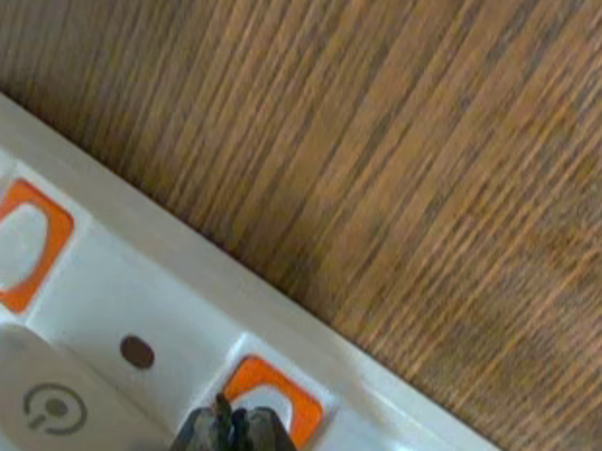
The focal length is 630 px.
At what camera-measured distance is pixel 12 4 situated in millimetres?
124

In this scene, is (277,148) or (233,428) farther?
(277,148)

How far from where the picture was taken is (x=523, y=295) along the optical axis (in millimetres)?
105

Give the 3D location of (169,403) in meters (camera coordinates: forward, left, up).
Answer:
(0.105, 0.022, -0.030)

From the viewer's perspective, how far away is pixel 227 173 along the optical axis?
11.7cm

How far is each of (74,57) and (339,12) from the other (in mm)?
55

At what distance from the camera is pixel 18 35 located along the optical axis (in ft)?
0.412

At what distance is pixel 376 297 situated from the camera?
0.373ft

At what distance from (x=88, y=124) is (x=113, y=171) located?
0.011 meters

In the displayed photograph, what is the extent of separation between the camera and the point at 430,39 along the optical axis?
0.099 m

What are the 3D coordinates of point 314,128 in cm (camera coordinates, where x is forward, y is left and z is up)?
(10.9, -0.2, 1.7)

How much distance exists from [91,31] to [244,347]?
68 mm

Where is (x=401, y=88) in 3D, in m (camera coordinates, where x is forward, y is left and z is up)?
(0.102, -0.016, 0.022)

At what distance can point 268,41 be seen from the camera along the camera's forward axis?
0.107m

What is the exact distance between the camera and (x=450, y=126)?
0.333 ft

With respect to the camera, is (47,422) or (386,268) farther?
(386,268)

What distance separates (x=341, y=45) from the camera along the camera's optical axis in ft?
0.340

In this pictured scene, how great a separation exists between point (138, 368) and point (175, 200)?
0.111ft

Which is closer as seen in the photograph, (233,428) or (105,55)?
(233,428)

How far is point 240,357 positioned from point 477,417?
0.043 metres
